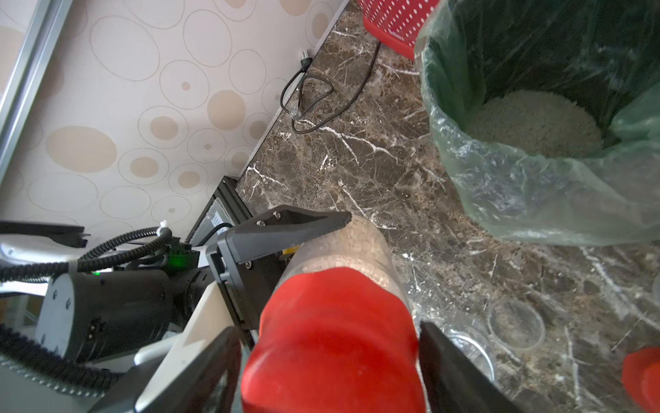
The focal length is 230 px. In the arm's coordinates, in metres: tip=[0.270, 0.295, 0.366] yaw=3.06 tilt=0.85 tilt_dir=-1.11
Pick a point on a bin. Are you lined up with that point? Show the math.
Bin: pixel (500, 201)
Where the gripper would land if lowered vertically: (330, 337)
Gap right in the image: about 0.077 m
Gap up in the image: about 0.072 m
Image right, in the arm's axes = (cos(yaw), sin(yaw)) = (cos(3.06), sin(3.06)) = (-0.997, 0.082)
Image up, in the arm's axes = (-sin(yaw), cos(yaw)) = (-0.082, -0.997)
Move = gap right * image right + gap up * image up = 0.077 * (-0.997, 0.082) + 0.072 * (-0.082, -0.997) = (-0.083, -0.065) m
Goal = tip + move = (0.270, 0.295) + (-0.083, -0.065) = (0.187, 0.230) m
Length of the move = sqrt((-0.083)^2 + (-0.065)^2) = 0.105 m
Lined up (within 0.02 m)? 0.105 >= 0.02, so no
